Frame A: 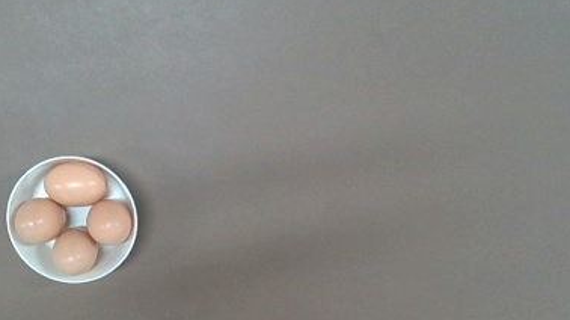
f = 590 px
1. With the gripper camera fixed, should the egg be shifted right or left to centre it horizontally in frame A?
right
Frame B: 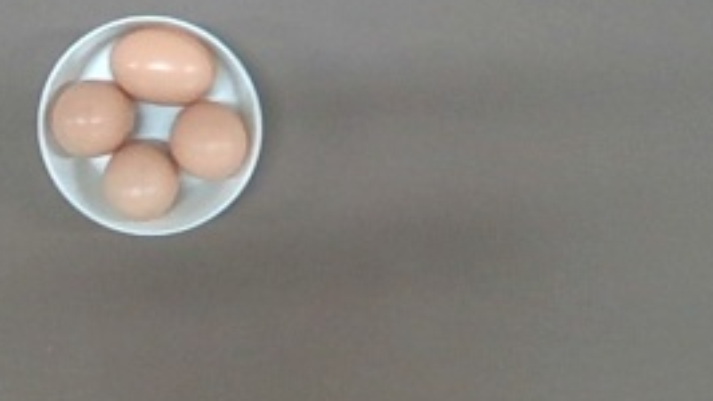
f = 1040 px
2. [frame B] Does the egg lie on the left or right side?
left
